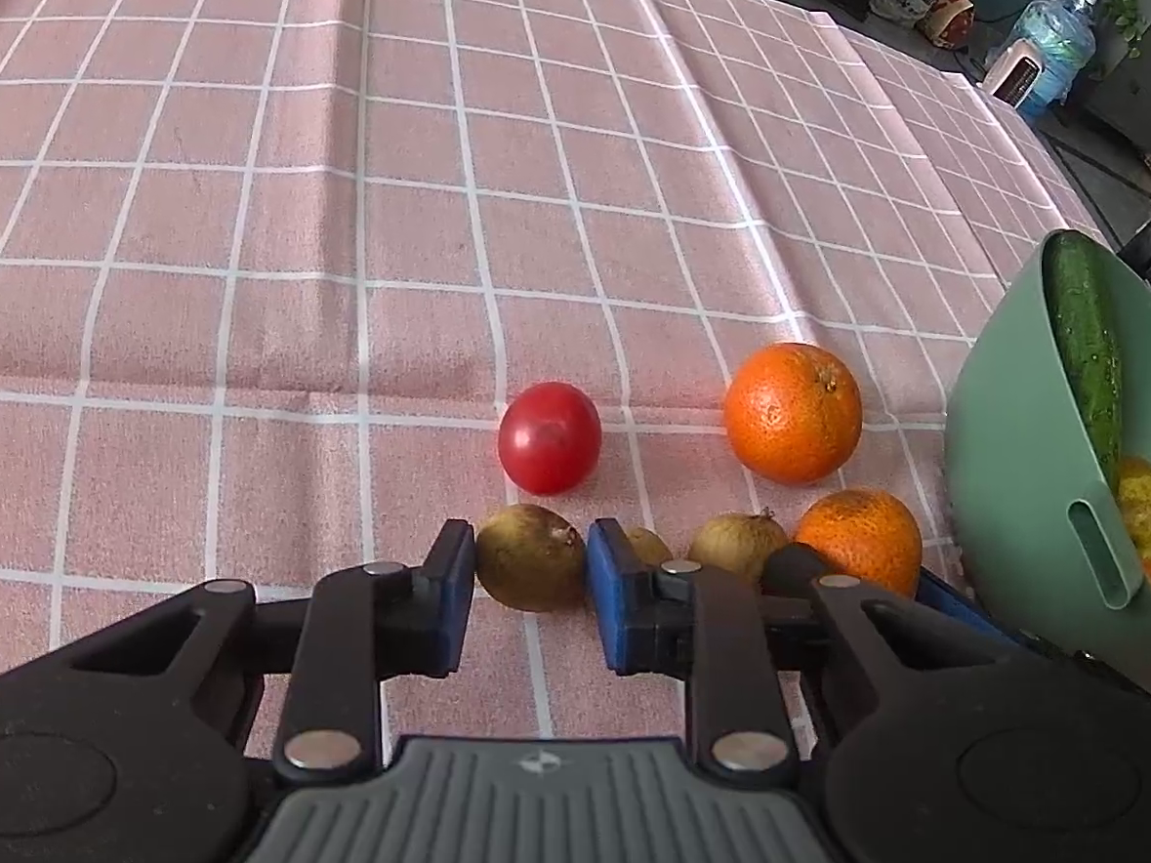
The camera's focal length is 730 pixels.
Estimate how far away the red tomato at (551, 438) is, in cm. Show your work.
Actual size ≈ 2.7 cm
Edge pixels: (497, 438), (602, 438)
Apparent size = 602 - 497 = 105 px
Depth = focal length · actual size / apparent size = 730 · 2.7 / 105 = 18.8 cm
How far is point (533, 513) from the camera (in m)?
0.156
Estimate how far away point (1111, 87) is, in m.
1.911
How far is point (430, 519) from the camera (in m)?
0.177
